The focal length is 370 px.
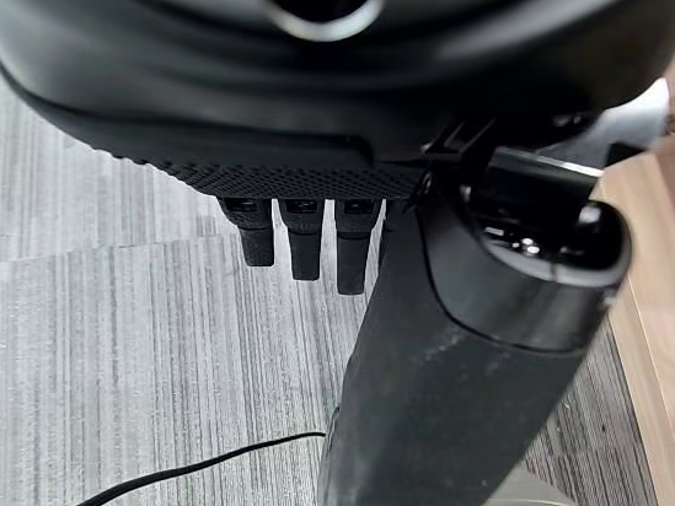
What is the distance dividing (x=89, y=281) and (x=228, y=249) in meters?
0.262

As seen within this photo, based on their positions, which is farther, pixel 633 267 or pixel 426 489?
pixel 633 267

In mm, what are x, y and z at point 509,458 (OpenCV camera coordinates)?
(31, 37, 67)

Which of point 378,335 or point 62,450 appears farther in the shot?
point 62,450

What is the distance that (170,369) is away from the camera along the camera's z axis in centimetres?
65.6

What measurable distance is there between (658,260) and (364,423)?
75.0 cm

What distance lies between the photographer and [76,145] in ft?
2.555

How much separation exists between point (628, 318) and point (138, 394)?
0.832 meters

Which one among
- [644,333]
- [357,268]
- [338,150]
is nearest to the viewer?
[338,150]

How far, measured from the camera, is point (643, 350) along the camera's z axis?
58.6 cm

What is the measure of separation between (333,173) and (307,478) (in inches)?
26.16

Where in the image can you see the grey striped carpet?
[86, 328]

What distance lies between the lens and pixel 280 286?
2.272 ft

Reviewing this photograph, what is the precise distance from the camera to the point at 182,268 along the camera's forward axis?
704 mm

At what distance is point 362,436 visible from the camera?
0.237ft

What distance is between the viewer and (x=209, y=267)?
0.704 meters

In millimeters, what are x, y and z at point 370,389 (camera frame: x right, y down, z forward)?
(6, 26, 69)

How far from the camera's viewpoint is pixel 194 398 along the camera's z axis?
25.27 inches
